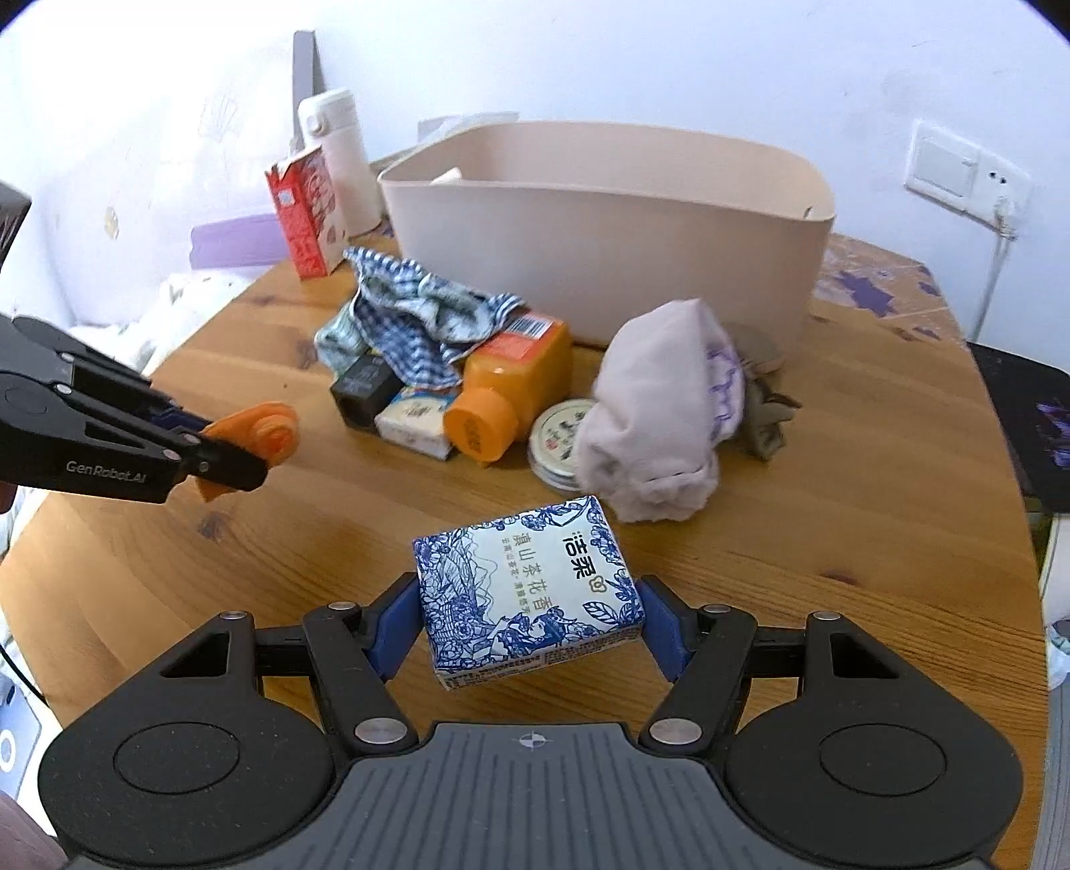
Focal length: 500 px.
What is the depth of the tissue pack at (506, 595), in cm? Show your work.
Physical size ≈ 5.3 cm
Edges: (422, 617), (626, 566)
Size in the image = sqrt((626 - 422)^2 + (617 - 566)^2) = 210 px
Distance = focal length * physical size / size in the image = 500 * 5.3 / 210 = 12.6 cm
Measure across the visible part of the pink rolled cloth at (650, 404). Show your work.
Physical size ≈ 9.7 cm
Edges: (649, 520), (652, 310)
Size in the image = sqrt((652 - 649)^2 + (520 - 310)^2) = 210 px
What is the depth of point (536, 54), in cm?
43.6
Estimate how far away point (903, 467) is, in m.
0.237
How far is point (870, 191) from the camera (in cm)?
39.9
